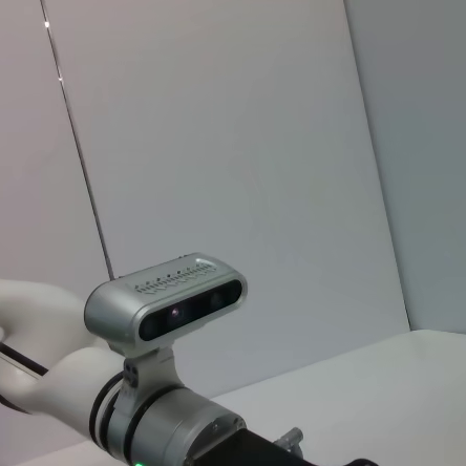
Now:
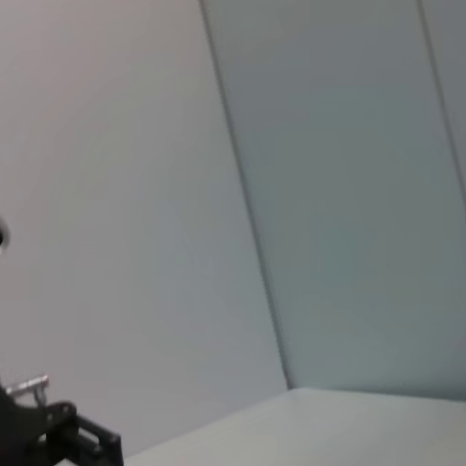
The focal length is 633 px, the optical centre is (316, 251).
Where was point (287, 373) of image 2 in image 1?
[409, 313]
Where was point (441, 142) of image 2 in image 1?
out of view
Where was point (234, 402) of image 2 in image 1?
[357, 339]
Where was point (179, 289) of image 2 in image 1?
[306, 226]
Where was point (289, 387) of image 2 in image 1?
[411, 326]
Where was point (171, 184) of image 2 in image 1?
[300, 121]
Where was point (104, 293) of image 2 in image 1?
[236, 228]
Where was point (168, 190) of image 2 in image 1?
[297, 127]
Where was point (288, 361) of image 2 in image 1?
[411, 302]
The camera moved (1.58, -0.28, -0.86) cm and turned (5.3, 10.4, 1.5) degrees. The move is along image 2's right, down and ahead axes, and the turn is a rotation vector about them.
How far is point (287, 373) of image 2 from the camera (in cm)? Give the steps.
Match in image 1: (409, 313)
Lens distortion: small
Corrected for the turn = (409, 313) rotated by (-5.3, -10.4, -1.5) degrees = (296, 371)
Parallax in x = 296 − 287 = 9 px, too small to triangulate
Depth ≈ 97.6 cm
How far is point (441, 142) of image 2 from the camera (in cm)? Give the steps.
Match in image 1: out of view, so can't triangulate
Depth ≈ 68.8 cm
